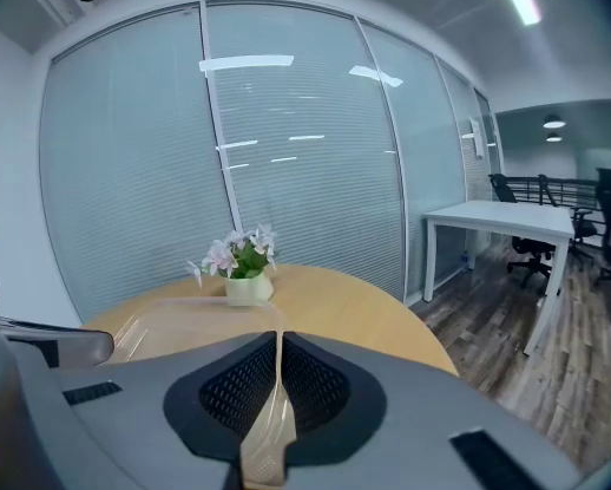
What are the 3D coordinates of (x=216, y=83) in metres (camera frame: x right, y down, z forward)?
(-0.397, -0.768, 0.602)

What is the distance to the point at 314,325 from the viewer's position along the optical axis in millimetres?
335

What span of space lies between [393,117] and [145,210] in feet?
5.002

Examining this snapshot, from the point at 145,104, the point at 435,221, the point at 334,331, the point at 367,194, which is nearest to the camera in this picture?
the point at 334,331

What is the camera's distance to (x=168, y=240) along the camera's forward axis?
67.2 cm

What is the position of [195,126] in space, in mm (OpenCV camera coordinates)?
(-481, -535, 621)

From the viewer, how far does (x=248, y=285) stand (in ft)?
1.328

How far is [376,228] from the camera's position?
109.1 cm

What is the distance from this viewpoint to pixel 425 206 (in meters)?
1.239

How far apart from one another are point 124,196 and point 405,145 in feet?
5.414

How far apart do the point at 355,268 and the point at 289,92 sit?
104.6 centimetres

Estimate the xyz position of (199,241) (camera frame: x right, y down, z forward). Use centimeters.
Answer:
(-48.1, -1.6, 73.1)

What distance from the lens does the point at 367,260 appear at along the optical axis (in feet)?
3.636

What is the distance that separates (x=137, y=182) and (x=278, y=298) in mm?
800

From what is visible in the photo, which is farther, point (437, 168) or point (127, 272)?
point (437, 168)

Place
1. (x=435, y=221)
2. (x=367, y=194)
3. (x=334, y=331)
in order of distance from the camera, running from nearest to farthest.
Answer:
(x=334, y=331) → (x=367, y=194) → (x=435, y=221)

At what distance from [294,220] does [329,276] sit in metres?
0.427

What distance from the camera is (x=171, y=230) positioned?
2.203 ft

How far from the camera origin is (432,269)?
50.03 inches

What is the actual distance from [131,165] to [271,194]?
67.8 centimetres

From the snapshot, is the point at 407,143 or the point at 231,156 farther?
the point at 407,143

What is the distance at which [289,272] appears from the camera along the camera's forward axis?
62.3 centimetres

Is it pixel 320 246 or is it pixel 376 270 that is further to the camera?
pixel 376 270
